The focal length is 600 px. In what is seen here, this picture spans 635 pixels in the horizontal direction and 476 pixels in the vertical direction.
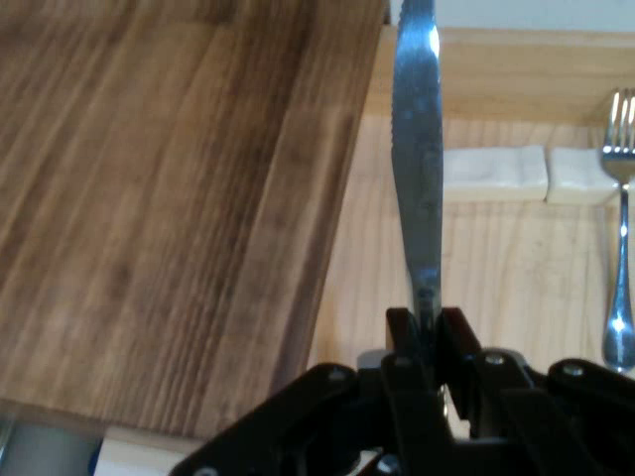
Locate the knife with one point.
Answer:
[418, 179]

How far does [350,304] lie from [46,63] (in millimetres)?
302

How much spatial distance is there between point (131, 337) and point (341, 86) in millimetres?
216

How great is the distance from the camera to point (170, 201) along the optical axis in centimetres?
39.3

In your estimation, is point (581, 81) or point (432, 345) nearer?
point (432, 345)

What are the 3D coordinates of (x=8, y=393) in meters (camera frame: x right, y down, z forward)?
(-0.180, 0.091, 0.352)

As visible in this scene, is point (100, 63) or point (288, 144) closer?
point (288, 144)

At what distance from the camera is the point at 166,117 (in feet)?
1.40

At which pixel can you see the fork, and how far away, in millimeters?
(620, 164), 445 millimeters

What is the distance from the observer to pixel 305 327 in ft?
1.10

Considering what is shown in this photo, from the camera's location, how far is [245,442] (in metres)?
0.11

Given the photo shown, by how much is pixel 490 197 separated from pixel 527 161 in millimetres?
39

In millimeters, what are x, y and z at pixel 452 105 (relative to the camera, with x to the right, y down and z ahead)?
(113, -111, 505)

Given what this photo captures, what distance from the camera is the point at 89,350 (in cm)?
35.3

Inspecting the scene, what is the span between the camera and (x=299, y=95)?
41.9 centimetres

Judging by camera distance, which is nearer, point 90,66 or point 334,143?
point 334,143

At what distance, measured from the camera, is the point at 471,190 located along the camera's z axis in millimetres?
467

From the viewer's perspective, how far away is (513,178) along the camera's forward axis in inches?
18.16

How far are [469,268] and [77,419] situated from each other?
285 millimetres
